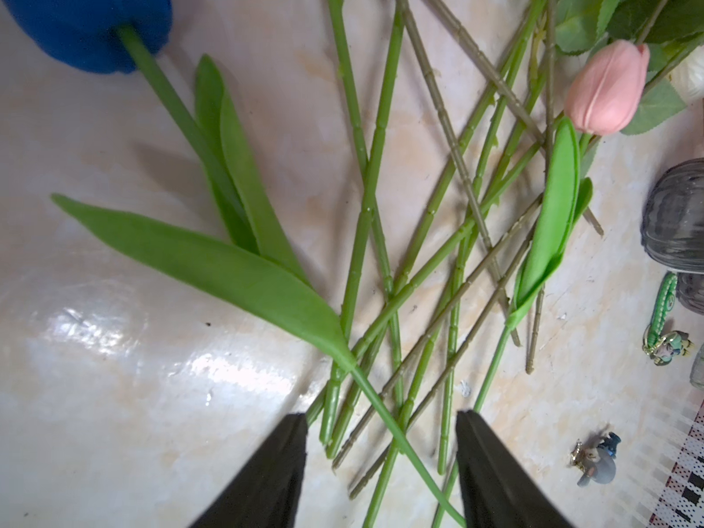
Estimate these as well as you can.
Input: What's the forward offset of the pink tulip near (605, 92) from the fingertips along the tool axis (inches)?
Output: 4.3
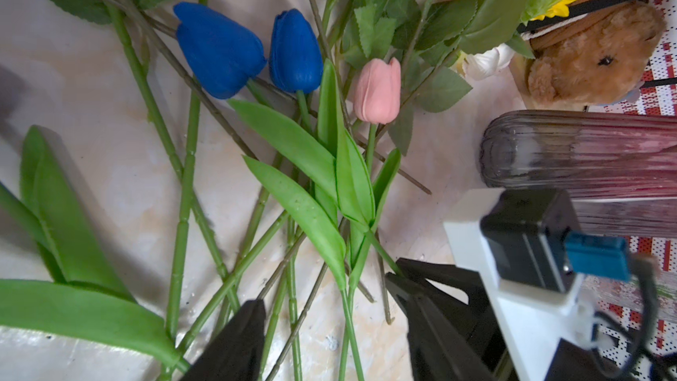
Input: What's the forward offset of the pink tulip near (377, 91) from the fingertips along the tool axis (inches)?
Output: 4.7
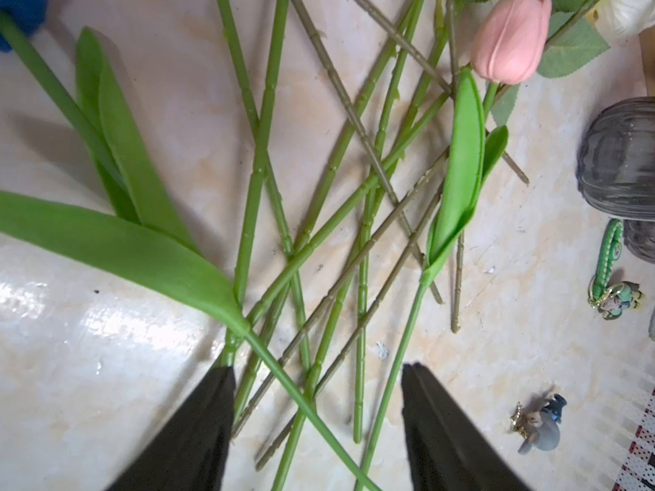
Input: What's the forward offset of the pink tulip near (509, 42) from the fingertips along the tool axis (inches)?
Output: 4.5
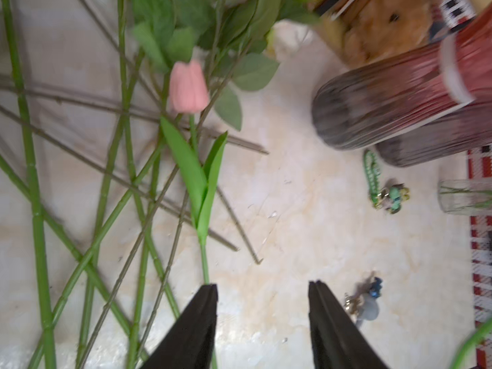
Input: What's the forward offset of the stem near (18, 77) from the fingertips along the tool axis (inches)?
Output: 4.9
